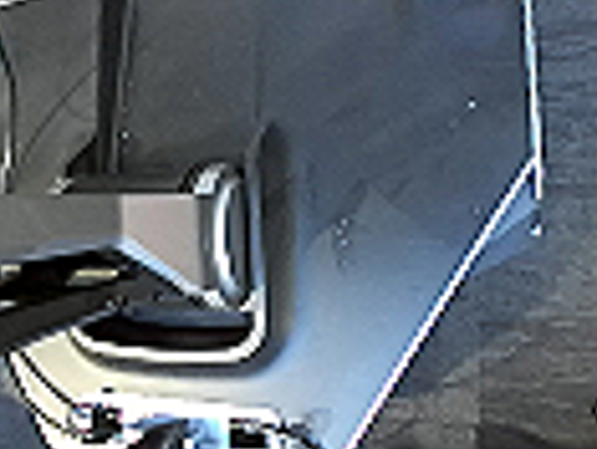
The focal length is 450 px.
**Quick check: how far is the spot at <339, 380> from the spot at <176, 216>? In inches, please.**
roughly 8.3 in

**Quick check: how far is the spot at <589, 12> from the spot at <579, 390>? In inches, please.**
roughly 20.1 in

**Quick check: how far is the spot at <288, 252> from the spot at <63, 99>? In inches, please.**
roughly 12.7 in

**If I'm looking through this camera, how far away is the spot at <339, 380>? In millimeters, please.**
That's 402 mm.

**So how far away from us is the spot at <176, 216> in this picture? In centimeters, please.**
It's roughly 30.7 cm from the lens.

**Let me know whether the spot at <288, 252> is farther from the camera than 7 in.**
yes

